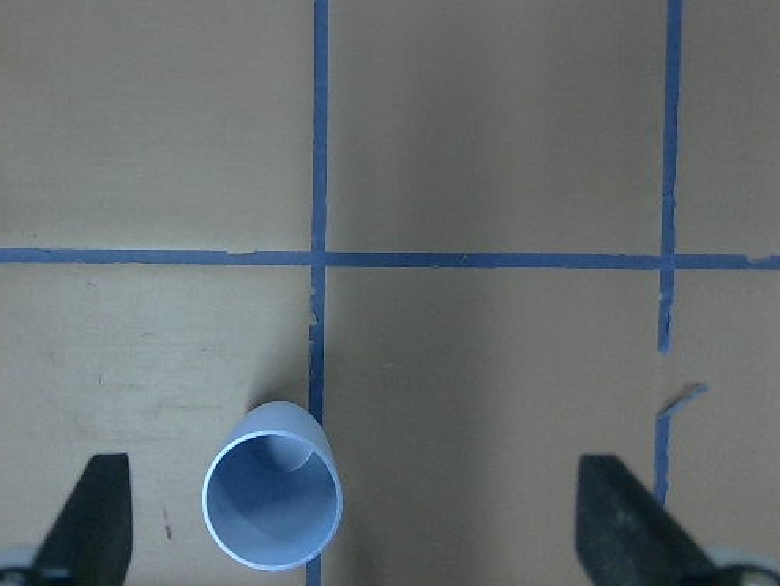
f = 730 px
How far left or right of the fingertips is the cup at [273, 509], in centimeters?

left 2.6 centimeters

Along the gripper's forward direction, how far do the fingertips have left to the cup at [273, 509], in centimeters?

approx. 29.0 centimeters

